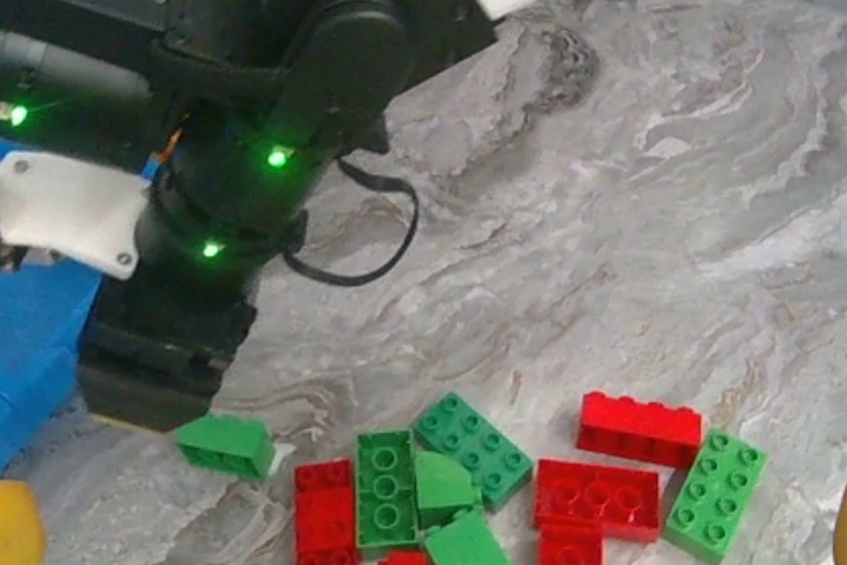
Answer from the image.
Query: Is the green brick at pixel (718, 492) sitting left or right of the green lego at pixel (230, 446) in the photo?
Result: right
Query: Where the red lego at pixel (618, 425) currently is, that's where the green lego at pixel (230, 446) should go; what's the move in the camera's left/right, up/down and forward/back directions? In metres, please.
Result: right 0.211, up 0.014, back 0.010
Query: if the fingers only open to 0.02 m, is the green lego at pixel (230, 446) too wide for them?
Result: yes
